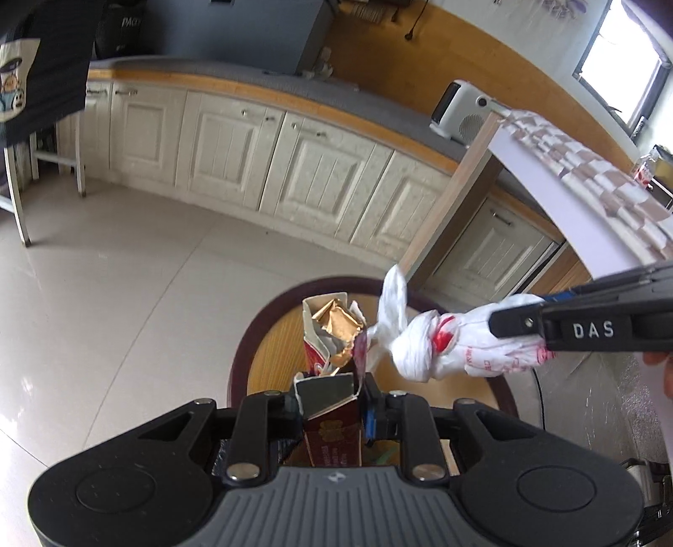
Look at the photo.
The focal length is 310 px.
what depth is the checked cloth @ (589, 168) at 277 mm.
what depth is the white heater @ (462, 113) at 860 mm.
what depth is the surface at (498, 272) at 1108 mm.
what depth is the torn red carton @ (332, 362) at 120 mm.
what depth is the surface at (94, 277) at 718 mm.
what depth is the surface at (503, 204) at 898 mm.
